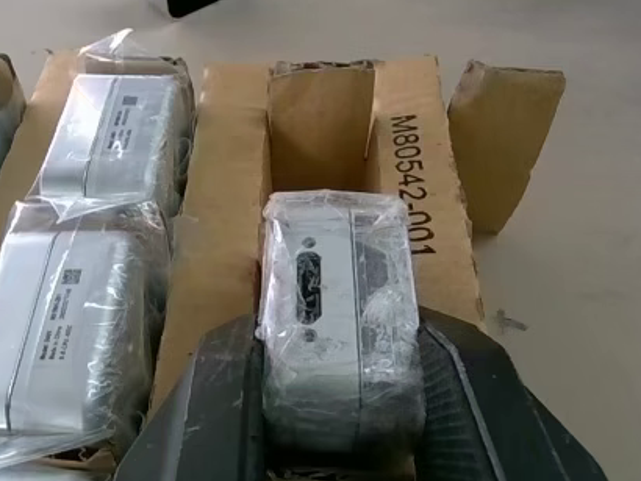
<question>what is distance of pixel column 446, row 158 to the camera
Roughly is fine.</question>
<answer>5 inches</answer>
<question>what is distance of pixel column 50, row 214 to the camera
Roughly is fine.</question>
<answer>4 inches</answer>
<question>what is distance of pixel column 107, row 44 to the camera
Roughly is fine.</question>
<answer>6 inches</answer>
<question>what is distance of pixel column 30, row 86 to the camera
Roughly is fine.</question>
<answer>7 inches</answer>
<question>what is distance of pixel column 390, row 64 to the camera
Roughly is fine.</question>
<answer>6 inches</answer>
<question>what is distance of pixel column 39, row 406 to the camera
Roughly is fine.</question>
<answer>3 inches</answer>
